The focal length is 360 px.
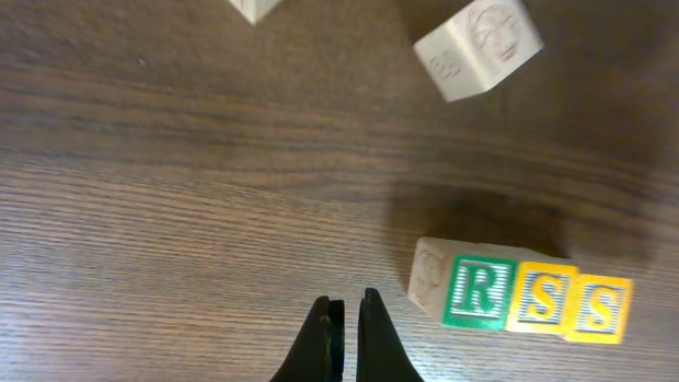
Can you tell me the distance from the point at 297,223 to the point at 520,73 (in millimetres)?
129

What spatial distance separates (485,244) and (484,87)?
77 mm

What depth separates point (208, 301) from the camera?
14.8 cm

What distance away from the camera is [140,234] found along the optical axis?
13.9cm

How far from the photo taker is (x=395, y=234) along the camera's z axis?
0.164 m

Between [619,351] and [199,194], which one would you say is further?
[619,351]

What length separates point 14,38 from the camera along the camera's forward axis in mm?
124

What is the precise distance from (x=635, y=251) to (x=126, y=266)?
257mm

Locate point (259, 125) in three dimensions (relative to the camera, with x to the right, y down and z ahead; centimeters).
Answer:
(-3.3, -2.7, 14.6)

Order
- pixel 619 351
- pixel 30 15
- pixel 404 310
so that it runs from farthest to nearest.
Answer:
pixel 619 351 → pixel 404 310 → pixel 30 15

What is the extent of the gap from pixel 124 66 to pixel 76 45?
0.67 inches

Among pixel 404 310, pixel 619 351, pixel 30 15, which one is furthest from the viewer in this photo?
pixel 619 351

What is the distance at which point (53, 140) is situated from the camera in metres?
0.129

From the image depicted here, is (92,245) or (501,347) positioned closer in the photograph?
(92,245)

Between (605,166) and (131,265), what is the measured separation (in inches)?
9.14

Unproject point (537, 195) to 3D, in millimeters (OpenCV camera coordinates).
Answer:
(100, 2, 179)

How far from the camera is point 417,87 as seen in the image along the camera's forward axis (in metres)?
0.160

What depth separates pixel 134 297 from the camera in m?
0.141

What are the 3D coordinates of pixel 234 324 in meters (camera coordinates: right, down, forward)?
(-0.045, 0.057, 0.151)

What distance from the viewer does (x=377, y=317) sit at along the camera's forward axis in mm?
80

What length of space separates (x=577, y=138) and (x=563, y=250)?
0.059 metres

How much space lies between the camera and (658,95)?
0.192m

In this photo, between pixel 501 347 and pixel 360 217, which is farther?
pixel 501 347
